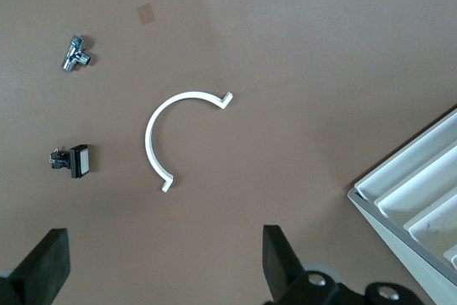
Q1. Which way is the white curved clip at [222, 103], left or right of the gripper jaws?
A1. Going by the photo, right.

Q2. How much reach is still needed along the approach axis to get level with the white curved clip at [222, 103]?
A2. 37.7cm along the approach axis.

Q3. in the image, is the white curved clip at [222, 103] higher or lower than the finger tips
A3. In the image, the white curved clip at [222, 103] appears higher than the finger tips.

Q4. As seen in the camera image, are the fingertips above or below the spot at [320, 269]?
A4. In the camera image, the fingertips are above the spot at [320, 269].

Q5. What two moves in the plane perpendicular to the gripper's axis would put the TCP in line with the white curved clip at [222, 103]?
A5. It's 6.5cm to the right and 3.9cm up in the gripper's frame.

